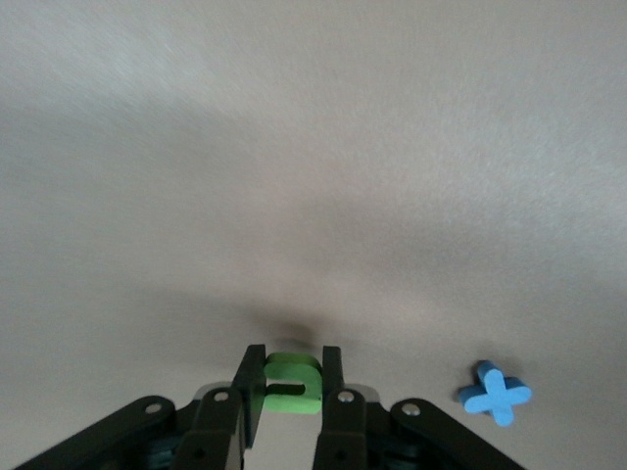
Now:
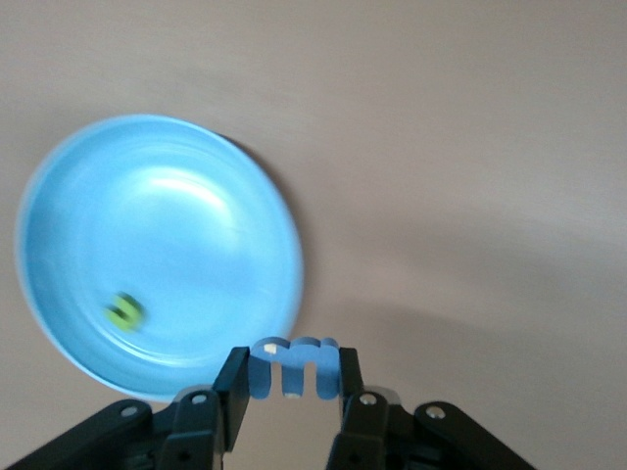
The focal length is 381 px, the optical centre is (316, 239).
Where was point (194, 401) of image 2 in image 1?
on the gripper
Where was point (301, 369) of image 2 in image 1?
moved
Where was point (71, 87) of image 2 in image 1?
out of view
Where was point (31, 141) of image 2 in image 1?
out of view
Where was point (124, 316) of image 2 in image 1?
out of view
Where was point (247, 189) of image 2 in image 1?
out of view
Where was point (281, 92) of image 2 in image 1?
out of view
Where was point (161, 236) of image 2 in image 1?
out of view
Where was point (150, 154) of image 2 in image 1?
out of view
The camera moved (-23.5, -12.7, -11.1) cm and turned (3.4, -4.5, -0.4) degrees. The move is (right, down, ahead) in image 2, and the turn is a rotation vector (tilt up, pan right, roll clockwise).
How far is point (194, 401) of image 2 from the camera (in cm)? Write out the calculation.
Same point in image 1: it moves with the camera, so can't triangulate
Depth ≈ 11.6 cm
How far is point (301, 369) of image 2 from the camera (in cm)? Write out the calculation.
Same point in image 1: it moved, so can't triangulate
Depth ≈ 14.9 cm
